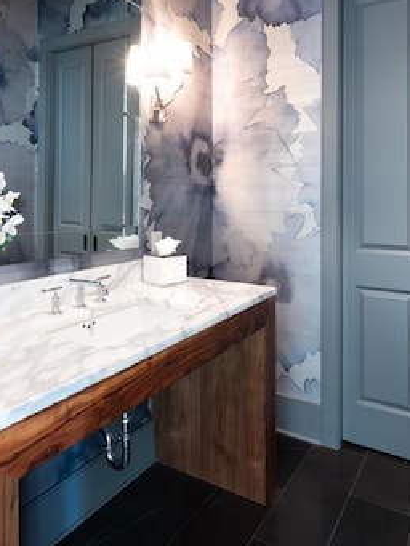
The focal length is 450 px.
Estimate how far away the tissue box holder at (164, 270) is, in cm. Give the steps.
Endpoints: (141, 270), (187, 270)
Actual span ~ 20.3 cm
Apparent span = 187 - 141 = 46 px
Distance = focal length * actual span / apparent span = 450 * 20.3 / 46 = 198.6 cm
